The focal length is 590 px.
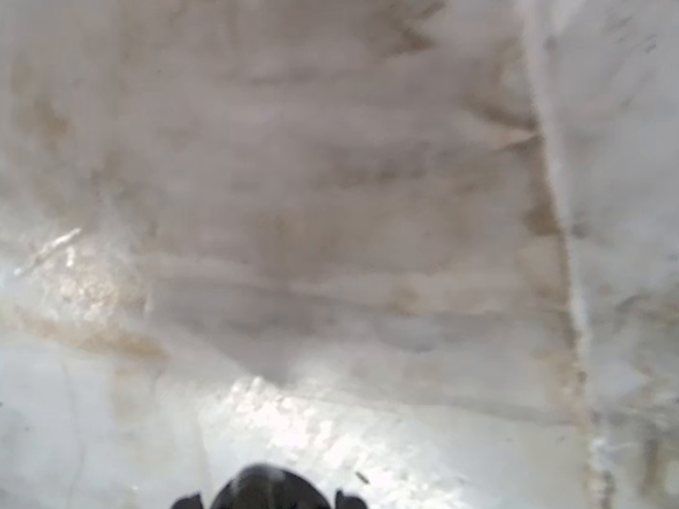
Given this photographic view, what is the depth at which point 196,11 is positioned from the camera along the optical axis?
0.335ft

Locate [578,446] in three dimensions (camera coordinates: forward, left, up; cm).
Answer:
(13.7, -5.0, -3.7)

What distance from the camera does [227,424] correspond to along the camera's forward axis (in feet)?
0.418

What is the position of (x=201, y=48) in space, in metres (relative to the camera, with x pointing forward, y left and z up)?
(0.104, 0.026, 0.035)

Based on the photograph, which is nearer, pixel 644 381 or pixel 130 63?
pixel 130 63

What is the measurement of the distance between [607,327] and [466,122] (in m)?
0.050

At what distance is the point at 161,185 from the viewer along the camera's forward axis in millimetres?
111

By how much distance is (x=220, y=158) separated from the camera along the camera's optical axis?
0.363 feet

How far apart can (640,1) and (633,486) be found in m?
0.094

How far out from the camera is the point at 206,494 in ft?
0.433

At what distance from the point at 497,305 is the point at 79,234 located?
0.084 metres

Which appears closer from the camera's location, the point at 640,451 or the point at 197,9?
the point at 197,9

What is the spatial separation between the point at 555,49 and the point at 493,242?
0.117 ft

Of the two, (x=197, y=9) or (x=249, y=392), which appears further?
(x=249, y=392)

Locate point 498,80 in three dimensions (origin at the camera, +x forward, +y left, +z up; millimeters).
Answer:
(111, -29, 30)

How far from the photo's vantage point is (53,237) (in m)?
0.112

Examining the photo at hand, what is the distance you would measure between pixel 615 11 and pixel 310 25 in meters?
0.055

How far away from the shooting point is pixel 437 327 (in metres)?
0.125

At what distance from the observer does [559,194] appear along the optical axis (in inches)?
4.69

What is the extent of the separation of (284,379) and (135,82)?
63 millimetres

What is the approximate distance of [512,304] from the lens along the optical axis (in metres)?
0.125
